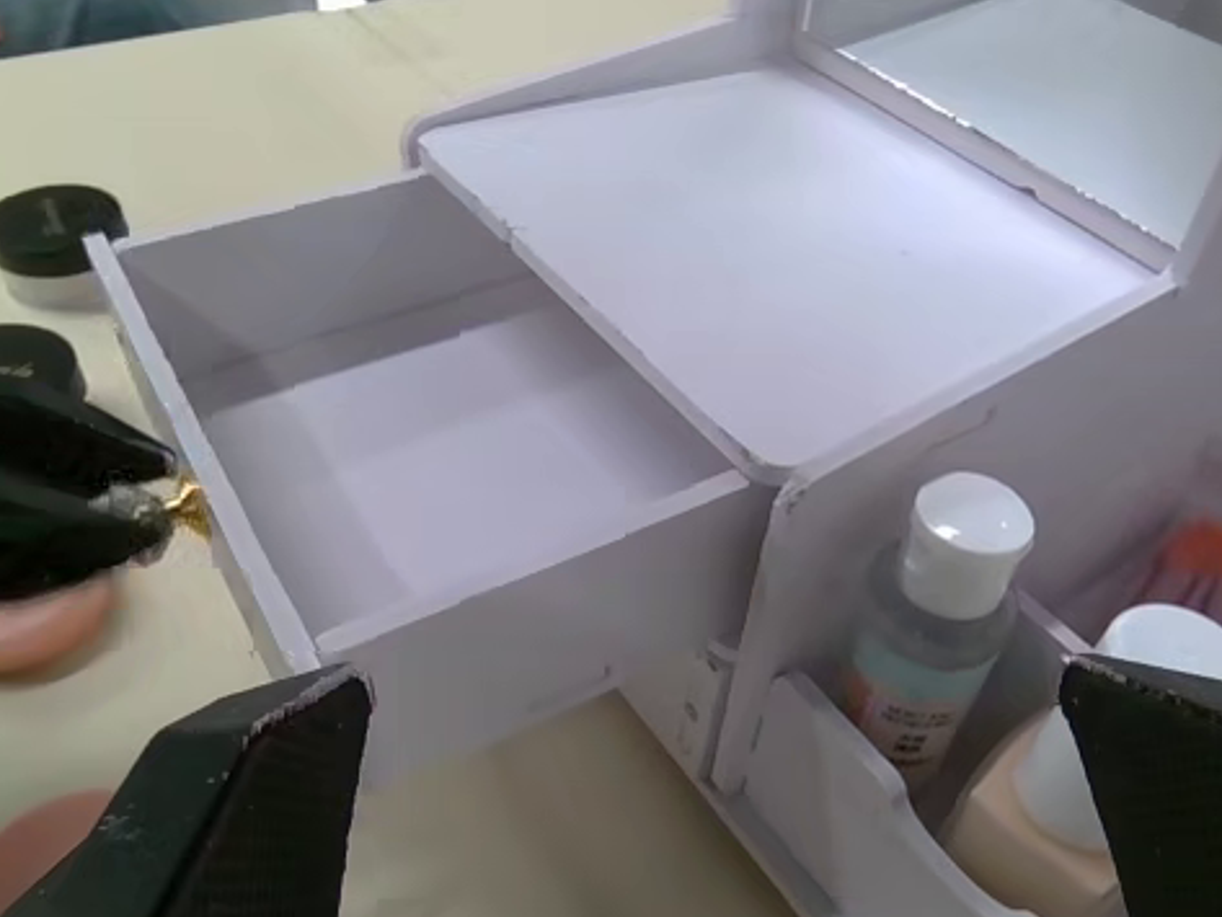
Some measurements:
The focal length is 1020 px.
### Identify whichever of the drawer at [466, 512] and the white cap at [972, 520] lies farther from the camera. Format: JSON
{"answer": "drawer"}

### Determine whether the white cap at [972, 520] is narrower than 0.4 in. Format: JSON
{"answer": false}

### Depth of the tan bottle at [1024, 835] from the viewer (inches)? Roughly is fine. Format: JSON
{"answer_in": 8}

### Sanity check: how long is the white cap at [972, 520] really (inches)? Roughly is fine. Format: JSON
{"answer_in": 1}

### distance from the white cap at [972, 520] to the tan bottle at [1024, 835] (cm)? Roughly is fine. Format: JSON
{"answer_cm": 6}

